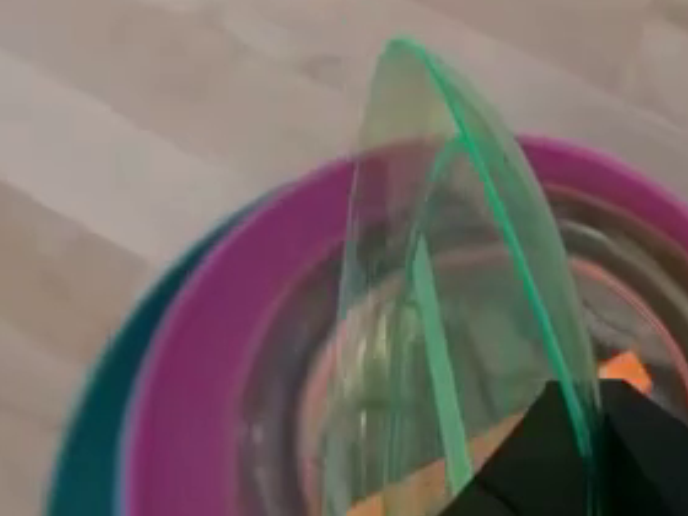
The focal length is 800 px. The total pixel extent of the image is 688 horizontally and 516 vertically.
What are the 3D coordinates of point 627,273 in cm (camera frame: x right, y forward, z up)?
(8.7, 23.6, -0.5)

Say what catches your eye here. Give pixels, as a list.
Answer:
- see-through lime plate [431, 296]

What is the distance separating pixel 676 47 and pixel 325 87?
139 mm

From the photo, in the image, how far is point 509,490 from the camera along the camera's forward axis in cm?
7.0

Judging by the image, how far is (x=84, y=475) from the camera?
261 millimetres

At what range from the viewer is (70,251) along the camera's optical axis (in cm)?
34.9

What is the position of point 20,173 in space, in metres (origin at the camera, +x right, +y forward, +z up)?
(-0.129, 0.361, 0.035)

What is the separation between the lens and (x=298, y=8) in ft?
1.11

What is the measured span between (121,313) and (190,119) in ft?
0.27

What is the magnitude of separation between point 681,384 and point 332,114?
173 mm

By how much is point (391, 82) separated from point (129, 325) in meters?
0.14

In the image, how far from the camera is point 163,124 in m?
0.35

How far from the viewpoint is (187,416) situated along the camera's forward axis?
0.25 metres

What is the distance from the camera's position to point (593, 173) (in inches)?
9.09

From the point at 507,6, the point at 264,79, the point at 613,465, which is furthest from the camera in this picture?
the point at 264,79

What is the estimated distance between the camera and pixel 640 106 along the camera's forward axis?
29.1cm

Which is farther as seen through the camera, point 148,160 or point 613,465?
point 148,160

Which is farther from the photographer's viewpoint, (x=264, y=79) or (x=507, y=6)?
(x=264, y=79)
